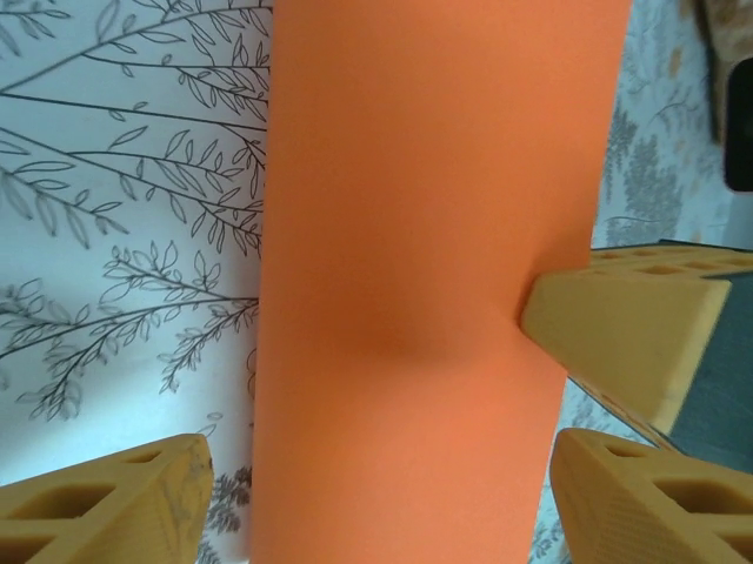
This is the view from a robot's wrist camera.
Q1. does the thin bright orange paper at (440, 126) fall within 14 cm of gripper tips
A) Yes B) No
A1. A)

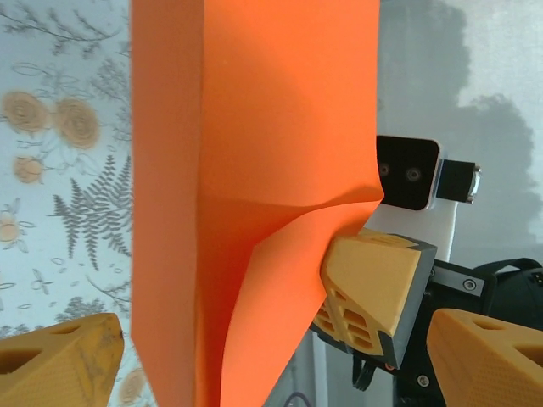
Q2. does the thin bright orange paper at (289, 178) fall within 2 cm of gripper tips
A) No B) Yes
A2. A)

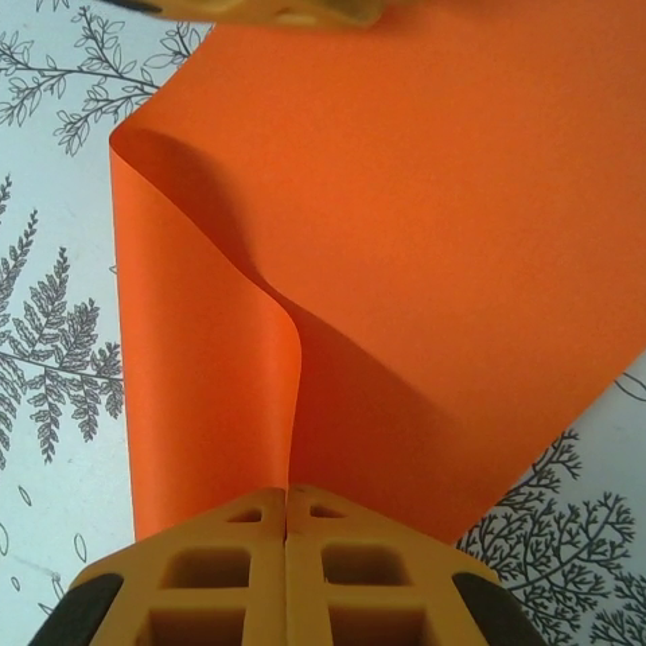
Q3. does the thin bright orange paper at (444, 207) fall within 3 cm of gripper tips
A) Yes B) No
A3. B)

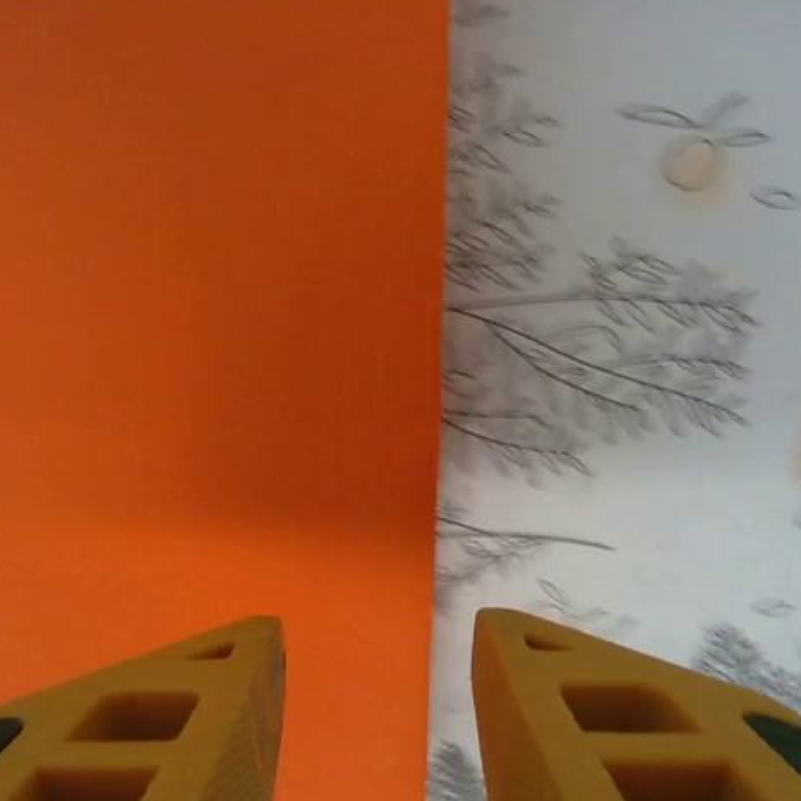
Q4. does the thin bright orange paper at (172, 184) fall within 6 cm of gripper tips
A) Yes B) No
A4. B)

